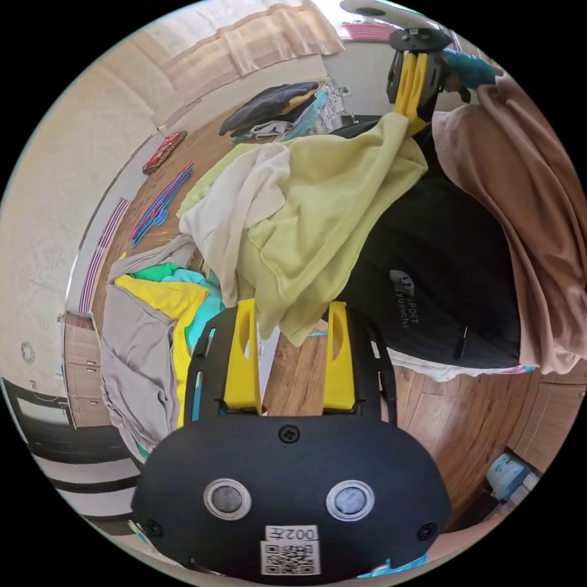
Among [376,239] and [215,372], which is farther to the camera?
[376,239]

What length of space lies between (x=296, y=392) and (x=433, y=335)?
2.499 feet

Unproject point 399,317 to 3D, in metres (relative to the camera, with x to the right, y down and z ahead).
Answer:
(0.093, 0.016, 0.140)

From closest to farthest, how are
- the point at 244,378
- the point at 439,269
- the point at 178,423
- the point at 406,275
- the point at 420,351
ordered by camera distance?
the point at 244,378 → the point at 439,269 → the point at 406,275 → the point at 420,351 → the point at 178,423

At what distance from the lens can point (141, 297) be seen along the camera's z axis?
1.124 ft

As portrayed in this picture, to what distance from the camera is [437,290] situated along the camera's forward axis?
0.346 feet

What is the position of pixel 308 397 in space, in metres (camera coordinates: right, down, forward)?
(0.055, 0.457, 0.733)

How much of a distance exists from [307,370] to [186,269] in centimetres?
65.7

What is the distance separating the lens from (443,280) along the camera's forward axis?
99 mm

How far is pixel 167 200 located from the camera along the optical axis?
0.542m

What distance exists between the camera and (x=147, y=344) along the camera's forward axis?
30.4 cm

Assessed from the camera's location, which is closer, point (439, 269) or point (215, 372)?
point (215, 372)

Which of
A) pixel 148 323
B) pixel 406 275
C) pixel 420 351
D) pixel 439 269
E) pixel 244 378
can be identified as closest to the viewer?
pixel 244 378

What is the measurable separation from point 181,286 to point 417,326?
0.376 m

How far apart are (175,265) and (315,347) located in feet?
2.121

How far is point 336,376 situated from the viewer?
0.232 ft

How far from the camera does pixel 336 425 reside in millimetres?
48

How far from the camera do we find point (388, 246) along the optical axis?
12.3cm

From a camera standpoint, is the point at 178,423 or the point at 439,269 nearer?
the point at 439,269

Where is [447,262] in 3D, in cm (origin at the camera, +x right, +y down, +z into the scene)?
(10.6, -2.5, 9.3)

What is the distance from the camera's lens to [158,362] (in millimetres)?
281

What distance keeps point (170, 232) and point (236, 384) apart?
1.985 feet
